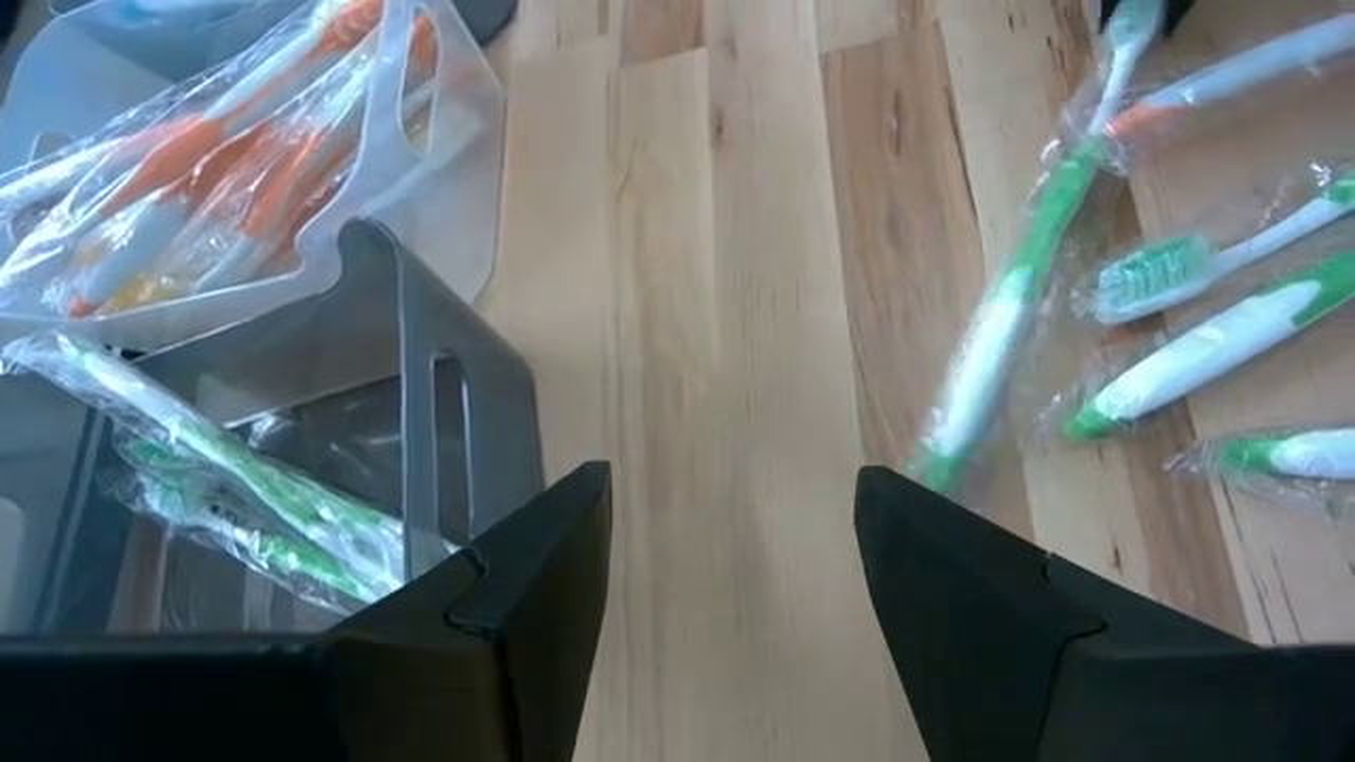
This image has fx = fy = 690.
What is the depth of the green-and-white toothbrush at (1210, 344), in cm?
17.6
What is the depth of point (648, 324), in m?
0.25
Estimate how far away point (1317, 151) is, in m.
0.19
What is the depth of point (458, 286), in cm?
26.1
